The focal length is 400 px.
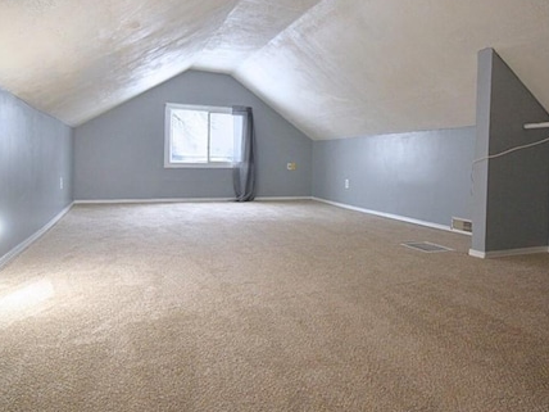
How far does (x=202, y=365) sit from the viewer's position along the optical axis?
4.98ft

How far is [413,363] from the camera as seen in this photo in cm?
148

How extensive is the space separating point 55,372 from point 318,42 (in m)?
3.91

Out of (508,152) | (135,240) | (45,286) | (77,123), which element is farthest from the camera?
(77,123)

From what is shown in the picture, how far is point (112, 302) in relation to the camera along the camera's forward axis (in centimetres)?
221

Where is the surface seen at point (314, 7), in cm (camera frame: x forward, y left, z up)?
(366, -39, 191)

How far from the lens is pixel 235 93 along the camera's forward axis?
7.27 metres

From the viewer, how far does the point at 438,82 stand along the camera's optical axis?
12.3 ft

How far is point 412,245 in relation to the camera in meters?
3.60

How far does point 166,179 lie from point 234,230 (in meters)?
3.16

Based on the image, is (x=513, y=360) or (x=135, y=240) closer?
(x=513, y=360)

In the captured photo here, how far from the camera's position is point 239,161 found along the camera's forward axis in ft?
23.9

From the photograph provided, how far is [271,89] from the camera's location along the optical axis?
6.55 m

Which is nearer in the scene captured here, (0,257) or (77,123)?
(0,257)

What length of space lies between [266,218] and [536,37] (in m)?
3.59

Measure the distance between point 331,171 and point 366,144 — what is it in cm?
118

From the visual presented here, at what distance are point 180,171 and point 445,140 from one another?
4.56 metres

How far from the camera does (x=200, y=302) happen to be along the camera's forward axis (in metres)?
2.18

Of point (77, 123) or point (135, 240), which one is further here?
point (77, 123)

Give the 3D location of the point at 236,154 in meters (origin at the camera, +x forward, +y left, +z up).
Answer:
(7.31, 0.66, 0.95)

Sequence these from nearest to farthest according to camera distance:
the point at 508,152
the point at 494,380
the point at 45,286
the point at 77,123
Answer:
1. the point at 494,380
2. the point at 45,286
3. the point at 508,152
4. the point at 77,123

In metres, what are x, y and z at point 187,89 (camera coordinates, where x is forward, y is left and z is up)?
(7.03, 1.49, 2.06)

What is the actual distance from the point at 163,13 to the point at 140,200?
185 inches
